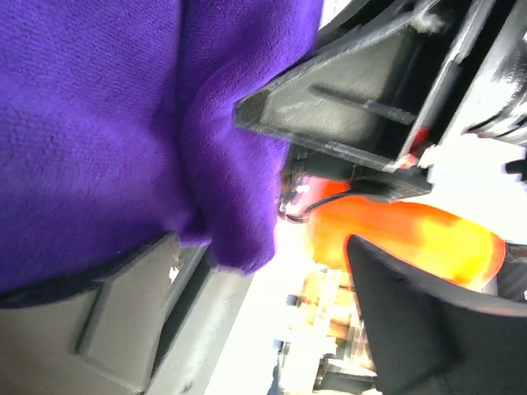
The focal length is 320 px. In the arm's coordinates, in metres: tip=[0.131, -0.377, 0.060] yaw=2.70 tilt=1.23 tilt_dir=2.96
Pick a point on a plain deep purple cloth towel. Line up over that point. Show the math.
Plain deep purple cloth towel: pixel (123, 151)
Where the gripper would land: (260, 242)
Offset right in the image ~ -0.028 m
Offset up in the image ~ 0.053 m
Image right, in the arm's axes = (cos(yaw), sin(yaw)) = (cos(2.70), sin(2.70)) = (-0.904, 0.427)
Image up, in the arm's axes = (-sin(yaw), cos(yaw)) = (-0.427, -0.904)
Move = offset right * image right + offset up * image up = -0.028 * (-0.904, 0.427) + 0.053 * (-0.427, -0.904) = (0.003, -0.060) m
Target = tip + move = (0.131, -0.377) + (0.003, -0.060) = (0.134, -0.437) m
Length of the move = sqrt(0.003**2 + (-0.060)**2) = 0.060 m
Lined up already (within 0.02 m)? 0.060 >= 0.02, so no
